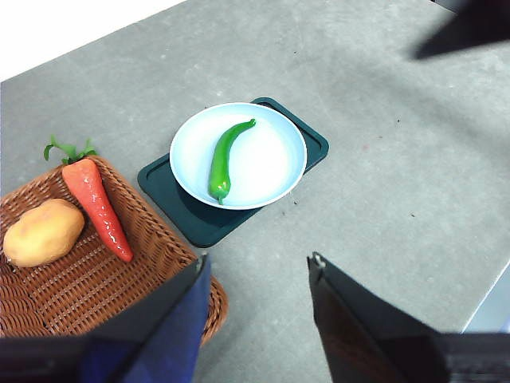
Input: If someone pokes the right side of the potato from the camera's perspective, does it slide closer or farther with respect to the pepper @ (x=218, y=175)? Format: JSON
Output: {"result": "farther"}
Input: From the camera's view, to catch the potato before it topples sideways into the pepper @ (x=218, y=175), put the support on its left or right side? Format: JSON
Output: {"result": "right"}
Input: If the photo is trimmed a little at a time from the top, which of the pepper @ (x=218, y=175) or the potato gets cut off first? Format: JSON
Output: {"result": "the pepper"}
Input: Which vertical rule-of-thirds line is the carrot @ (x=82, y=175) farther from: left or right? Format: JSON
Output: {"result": "right"}
